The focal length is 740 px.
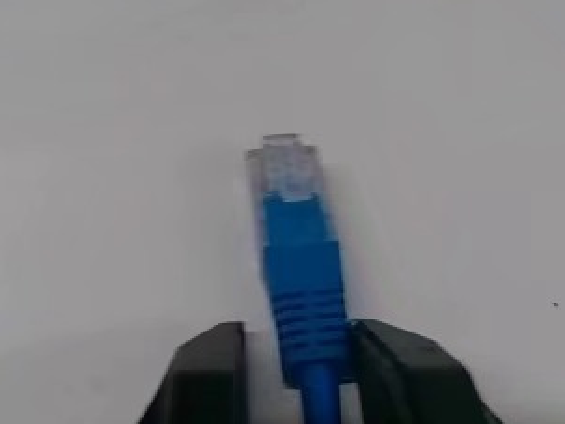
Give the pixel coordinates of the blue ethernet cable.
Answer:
(303,268)

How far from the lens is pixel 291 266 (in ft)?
0.337

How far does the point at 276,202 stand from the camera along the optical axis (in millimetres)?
112

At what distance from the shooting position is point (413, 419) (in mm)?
69

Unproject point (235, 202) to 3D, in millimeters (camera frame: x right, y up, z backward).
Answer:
(-8, 1, -123)

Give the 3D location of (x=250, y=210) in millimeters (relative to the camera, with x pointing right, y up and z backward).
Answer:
(-5, 0, -121)

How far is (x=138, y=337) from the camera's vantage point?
4.14 inches

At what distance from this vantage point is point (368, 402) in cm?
8.4

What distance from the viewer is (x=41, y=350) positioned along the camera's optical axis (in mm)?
103

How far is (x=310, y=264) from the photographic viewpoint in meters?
0.103

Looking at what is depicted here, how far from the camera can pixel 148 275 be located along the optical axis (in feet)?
0.368

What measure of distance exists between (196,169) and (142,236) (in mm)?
17
